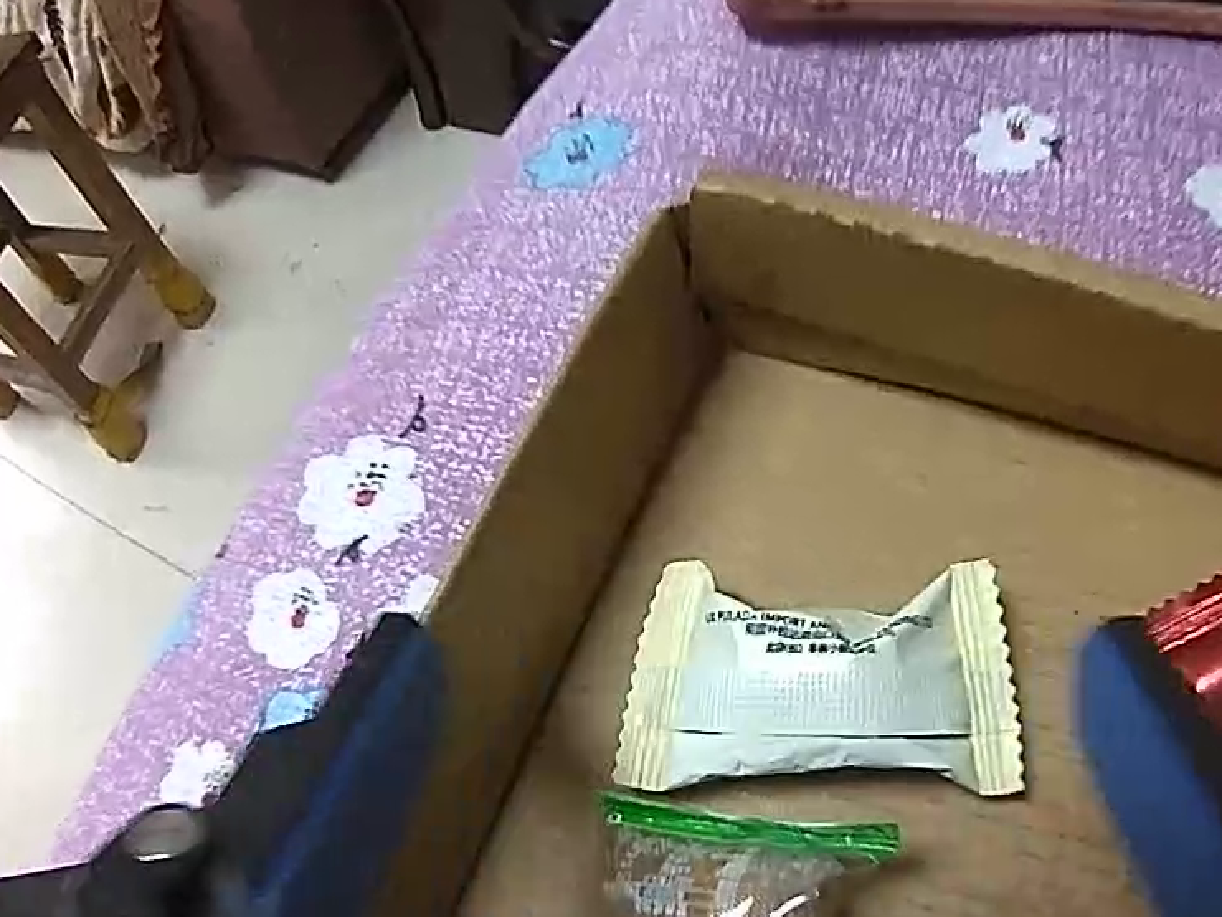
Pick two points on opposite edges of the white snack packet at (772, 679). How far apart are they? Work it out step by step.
Real size ≈ 5.5 cm
Edges: (629, 679), (1013, 679)
Size in pixels = 1013 - 629 = 384 px
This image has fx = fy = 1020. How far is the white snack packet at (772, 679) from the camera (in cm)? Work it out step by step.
Depth = focal length · real size / size in pixels = 1020 · 5.5 / 384 = 14.6 cm
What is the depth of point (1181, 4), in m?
0.22
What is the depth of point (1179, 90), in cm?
21.4
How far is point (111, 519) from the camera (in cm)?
105.9
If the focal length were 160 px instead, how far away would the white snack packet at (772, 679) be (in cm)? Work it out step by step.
Depth = focal length · real size / size in pixels = 160 · 5.5 / 384 = 2.3 cm
